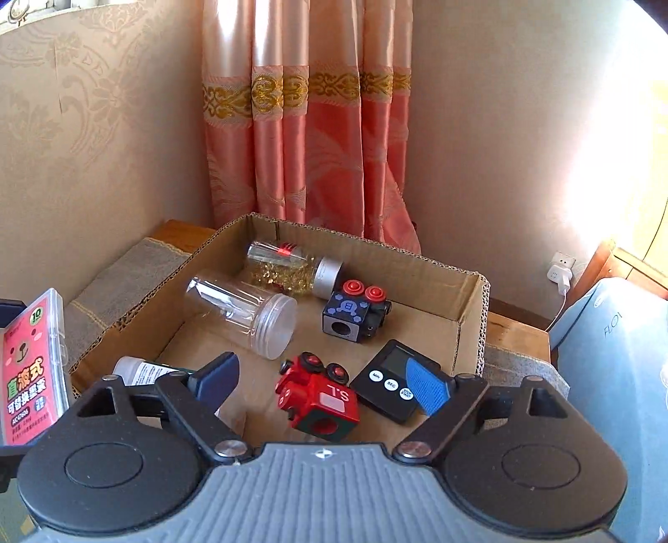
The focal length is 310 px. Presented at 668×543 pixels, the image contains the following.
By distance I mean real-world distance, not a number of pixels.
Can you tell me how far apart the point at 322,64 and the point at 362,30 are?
117 millimetres

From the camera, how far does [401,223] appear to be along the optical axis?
2.756 ft

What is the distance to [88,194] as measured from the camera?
30.8 centimetres

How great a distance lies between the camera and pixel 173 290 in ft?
0.824

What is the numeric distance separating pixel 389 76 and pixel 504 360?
1.791 feet

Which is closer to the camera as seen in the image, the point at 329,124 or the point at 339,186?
the point at 329,124

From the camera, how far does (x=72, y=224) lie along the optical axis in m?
0.299

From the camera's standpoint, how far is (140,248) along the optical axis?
0.385 m

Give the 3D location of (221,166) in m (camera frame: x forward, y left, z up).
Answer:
(0.453, 0.161, 0.191)

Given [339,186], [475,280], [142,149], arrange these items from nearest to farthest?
[475,280], [142,149], [339,186]

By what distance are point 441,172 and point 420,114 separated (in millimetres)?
188

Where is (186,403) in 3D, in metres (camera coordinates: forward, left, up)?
(0.074, 0.037, -0.031)

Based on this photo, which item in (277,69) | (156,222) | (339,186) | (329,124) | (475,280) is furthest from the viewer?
(339,186)

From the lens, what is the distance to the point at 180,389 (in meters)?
0.083

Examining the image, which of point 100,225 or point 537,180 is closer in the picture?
point 100,225

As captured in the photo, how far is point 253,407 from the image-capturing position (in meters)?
0.225

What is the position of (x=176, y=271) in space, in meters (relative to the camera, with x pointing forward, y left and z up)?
(0.254, 0.130, 0.014)

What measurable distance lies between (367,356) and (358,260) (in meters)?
0.093

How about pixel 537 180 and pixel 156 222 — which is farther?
pixel 537 180

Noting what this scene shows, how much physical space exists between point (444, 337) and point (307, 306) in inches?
5.45

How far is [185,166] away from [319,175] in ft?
0.892

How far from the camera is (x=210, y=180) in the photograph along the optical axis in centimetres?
50.3

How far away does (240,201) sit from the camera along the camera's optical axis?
0.482 meters
